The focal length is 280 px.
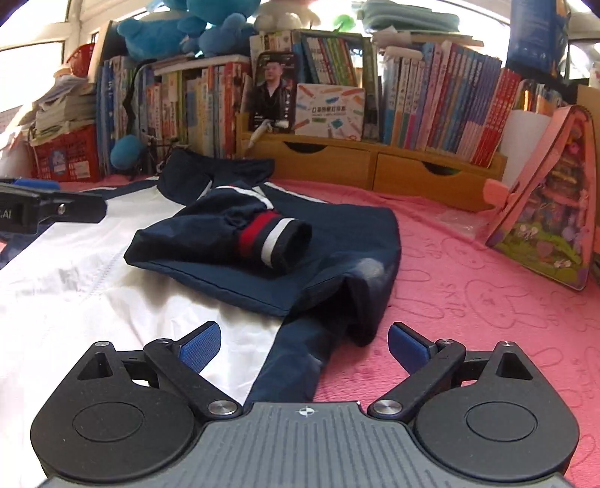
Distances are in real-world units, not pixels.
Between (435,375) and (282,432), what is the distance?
0.147ft

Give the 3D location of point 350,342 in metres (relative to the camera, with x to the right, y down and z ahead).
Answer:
(0.031, 0.059, 0.192)

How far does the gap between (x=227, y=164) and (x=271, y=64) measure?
20.9 centimetres

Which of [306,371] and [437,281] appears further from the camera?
[437,281]

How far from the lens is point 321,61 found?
1.390ft

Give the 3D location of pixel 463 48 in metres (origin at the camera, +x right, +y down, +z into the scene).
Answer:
(0.274, -0.369, 0.329)

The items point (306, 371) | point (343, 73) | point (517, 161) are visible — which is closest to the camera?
point (306, 371)

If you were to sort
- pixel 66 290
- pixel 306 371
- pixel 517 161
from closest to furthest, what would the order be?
1. pixel 306 371
2. pixel 66 290
3. pixel 517 161

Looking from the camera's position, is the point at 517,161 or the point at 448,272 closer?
the point at 448,272

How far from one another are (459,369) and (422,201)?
0.41 meters

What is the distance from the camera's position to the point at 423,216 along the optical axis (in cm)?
38.3

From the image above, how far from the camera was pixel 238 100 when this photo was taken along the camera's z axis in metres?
0.43

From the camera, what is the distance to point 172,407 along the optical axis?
0.05 m

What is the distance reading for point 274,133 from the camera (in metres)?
0.46

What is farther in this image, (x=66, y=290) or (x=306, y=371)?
(x=66, y=290)

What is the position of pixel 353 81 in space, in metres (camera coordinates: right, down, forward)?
(0.086, -0.323, 0.432)

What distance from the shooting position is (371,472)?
0.04 metres

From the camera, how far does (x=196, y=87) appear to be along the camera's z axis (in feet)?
1.47

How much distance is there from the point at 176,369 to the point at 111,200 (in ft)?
1.34

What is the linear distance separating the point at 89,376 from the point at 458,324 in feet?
0.82

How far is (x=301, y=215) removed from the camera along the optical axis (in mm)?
321

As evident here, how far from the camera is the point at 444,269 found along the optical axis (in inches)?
11.18

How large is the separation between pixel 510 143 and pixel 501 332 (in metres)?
0.36
